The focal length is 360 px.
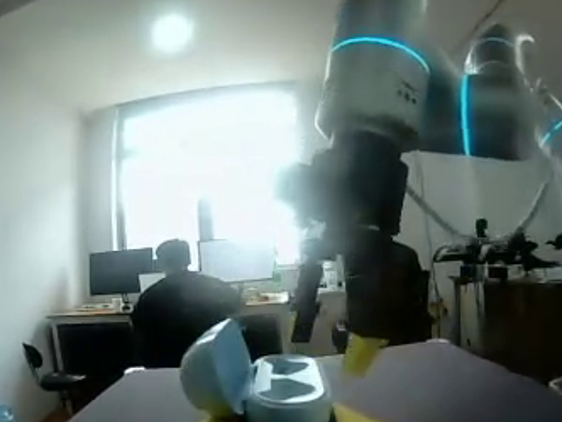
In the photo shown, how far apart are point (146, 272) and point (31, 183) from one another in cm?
112.4

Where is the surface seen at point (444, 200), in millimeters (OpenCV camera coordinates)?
(1368, -124, 2790)

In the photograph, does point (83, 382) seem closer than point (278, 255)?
Yes

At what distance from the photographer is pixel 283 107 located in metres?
3.029

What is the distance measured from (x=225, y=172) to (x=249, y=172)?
0.655 ft

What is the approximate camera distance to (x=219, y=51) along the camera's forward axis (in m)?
2.498

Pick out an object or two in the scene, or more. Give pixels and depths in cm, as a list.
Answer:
- case (280, 417): 8.4 cm

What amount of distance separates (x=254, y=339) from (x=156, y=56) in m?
2.143

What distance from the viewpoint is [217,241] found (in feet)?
8.097

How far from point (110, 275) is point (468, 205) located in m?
2.902

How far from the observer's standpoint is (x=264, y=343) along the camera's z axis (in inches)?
83.72

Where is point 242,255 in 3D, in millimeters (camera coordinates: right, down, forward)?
(-267, 306, 2478)

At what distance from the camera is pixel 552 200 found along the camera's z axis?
2.551 m

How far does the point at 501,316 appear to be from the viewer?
1680 millimetres

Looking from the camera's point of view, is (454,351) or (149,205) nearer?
(454,351)

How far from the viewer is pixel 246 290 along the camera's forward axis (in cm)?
250.1

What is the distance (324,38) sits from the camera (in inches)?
96.03
